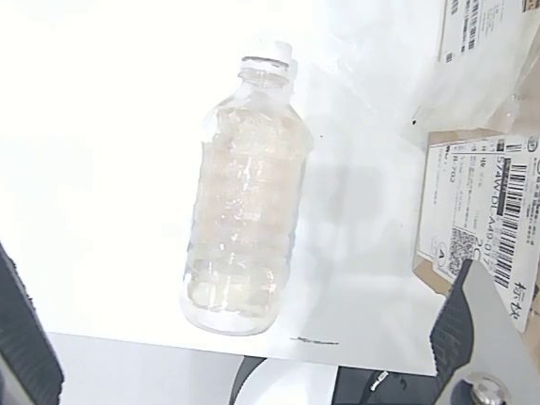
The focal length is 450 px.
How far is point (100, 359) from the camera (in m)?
1.042
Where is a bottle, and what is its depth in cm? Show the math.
Pixel: (257, 143)
Endpoints: (199, 180), (299, 194)
Apparent span = √((299 − 199)² + (194 − 180)²) = 101 px
Physical span ≈ 6.4 cm
Depth = focal length × physical span ÷ apparent span = 450 × 6.4 ÷ 101 = 28.5 cm
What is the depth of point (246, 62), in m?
0.271
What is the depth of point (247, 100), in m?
0.272
